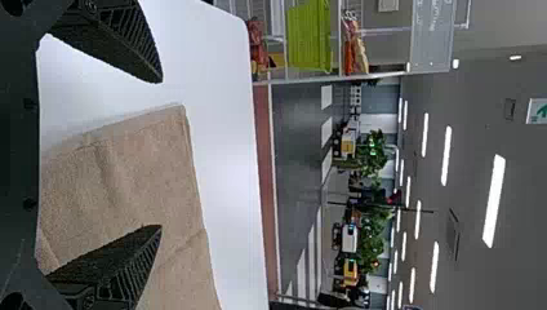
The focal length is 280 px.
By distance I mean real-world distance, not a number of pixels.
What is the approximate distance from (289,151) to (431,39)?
2.749 metres

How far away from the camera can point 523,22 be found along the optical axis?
5.293 ft

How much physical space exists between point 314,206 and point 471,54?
4.451m

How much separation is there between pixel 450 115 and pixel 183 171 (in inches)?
257.40

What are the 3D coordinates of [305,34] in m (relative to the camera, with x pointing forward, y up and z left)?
(1.385, 0.594, -0.156)

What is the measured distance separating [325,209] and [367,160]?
2750mm

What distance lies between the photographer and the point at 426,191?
7372 millimetres

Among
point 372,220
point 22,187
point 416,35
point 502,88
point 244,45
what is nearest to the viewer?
point 22,187

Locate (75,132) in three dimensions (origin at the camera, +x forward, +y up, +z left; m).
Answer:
(0.255, 0.020, 0.183)

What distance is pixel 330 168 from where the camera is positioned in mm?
8246

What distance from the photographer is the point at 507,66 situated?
11.339ft

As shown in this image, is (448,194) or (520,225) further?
(448,194)

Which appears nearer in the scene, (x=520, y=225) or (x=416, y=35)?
(x=416, y=35)

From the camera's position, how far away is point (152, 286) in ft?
1.152

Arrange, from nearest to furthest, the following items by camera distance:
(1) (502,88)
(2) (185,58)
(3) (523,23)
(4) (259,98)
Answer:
(2) (185,58)
(3) (523,23)
(4) (259,98)
(1) (502,88)

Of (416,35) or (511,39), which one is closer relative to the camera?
(416,35)

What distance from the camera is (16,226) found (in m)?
0.088

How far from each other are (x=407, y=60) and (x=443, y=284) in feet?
18.263

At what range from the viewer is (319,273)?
6691 millimetres

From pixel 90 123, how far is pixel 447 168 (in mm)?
6657

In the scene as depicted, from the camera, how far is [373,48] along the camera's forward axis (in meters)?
1.923

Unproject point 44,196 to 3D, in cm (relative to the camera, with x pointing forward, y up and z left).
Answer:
(22.5, -3.5, 18.6)

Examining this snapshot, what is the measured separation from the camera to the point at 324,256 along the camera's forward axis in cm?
720.7
